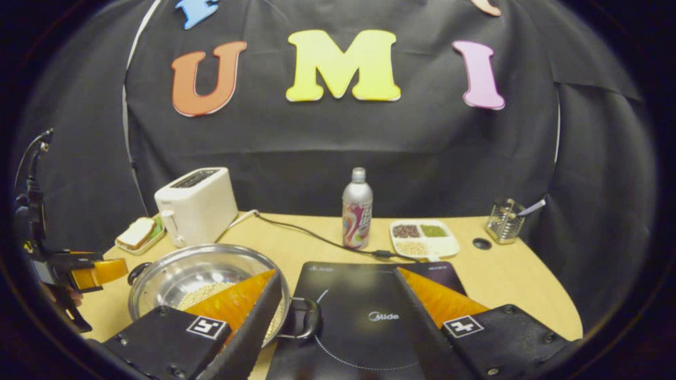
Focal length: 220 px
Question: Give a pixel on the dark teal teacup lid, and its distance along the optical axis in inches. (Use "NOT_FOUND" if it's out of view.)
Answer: NOT_FOUND

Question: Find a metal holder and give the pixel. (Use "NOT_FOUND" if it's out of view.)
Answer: x=506, y=221

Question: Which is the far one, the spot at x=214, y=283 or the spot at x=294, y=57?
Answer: spot at x=294, y=57

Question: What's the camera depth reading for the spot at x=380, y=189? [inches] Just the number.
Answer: 28.1

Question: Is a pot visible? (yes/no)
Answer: Yes.

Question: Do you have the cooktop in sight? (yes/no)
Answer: Yes.

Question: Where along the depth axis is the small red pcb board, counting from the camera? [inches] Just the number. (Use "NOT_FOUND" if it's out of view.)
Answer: NOT_FOUND

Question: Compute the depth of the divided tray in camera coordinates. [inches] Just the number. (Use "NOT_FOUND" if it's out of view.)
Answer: 19.6

